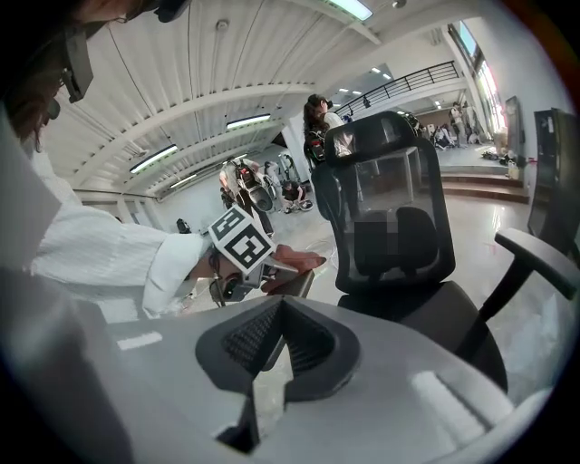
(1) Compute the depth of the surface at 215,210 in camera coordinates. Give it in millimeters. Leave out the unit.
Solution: 5306
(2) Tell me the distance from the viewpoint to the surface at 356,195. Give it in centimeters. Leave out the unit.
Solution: 49.2
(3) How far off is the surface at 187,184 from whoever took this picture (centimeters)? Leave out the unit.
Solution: 485.2
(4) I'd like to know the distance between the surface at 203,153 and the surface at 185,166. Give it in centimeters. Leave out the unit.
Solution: 91.5
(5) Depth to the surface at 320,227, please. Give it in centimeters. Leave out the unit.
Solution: 217.6
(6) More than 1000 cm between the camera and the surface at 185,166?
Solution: No
